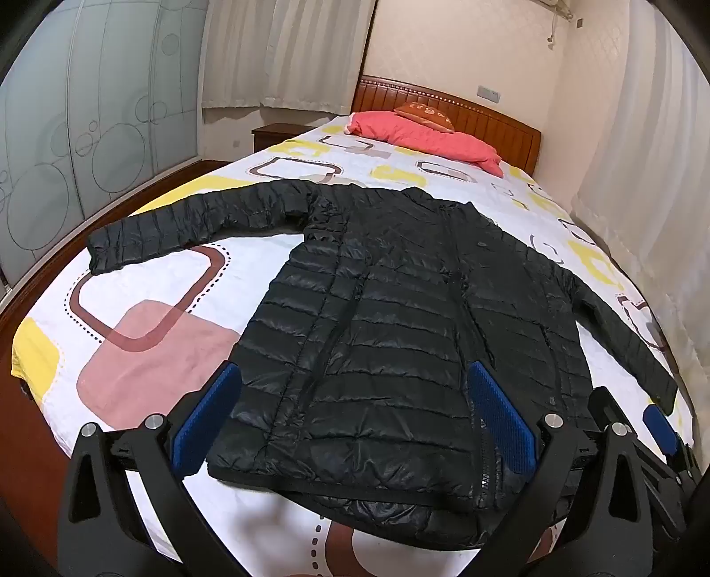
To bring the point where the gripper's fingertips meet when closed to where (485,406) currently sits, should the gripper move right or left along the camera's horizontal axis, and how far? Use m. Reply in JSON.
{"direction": "right", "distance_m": 0.052}

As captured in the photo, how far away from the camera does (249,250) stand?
39.1cm

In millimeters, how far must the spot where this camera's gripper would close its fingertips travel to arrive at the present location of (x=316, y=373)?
132

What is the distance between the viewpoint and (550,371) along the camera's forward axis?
291 mm

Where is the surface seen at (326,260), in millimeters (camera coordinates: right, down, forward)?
(-39, -38, 374)

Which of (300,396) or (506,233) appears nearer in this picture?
(300,396)

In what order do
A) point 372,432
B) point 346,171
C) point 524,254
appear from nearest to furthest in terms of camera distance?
point 372,432 → point 524,254 → point 346,171

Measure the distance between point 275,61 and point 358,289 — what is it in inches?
75.53

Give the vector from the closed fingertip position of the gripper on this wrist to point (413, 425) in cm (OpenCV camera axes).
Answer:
(4.8, 7.6, 6.7)

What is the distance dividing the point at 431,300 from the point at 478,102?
6.148 ft

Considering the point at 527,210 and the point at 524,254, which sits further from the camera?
the point at 527,210

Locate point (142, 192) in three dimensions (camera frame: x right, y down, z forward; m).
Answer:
(-1.628, -0.733, 1.535)

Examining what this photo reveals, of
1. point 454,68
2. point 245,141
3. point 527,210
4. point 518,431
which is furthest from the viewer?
point 245,141

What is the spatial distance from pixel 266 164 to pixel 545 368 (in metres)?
0.824

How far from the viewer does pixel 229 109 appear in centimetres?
175.4

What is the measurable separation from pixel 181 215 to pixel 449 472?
532 mm

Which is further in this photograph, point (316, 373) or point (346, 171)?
point (346, 171)

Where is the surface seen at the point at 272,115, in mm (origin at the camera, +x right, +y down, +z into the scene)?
(-643, -1346, 1759)

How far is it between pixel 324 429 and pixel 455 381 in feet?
0.448

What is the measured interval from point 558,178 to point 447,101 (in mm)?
889

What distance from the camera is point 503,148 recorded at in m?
1.533

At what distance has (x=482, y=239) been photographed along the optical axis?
0.541m

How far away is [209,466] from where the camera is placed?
0.154m

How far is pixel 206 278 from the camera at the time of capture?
333mm

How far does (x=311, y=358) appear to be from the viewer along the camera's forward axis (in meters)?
0.260

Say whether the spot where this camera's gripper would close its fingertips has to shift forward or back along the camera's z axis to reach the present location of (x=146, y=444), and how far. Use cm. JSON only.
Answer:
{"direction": "back", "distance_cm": 7.8}

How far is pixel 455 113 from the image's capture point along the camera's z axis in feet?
4.913
